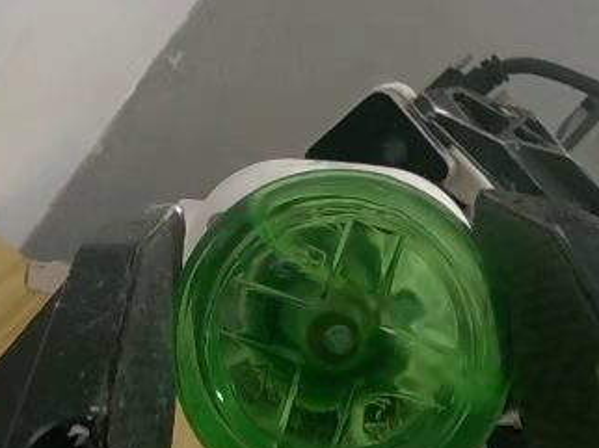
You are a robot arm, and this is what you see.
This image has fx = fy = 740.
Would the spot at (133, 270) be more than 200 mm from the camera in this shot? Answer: No
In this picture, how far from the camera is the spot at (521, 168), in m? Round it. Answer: 0.20 m
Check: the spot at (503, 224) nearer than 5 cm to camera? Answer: No
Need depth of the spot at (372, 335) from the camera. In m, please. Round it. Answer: 0.10 m
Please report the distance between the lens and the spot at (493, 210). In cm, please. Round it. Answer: 10 cm
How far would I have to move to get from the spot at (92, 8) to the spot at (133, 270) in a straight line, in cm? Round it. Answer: 38 cm
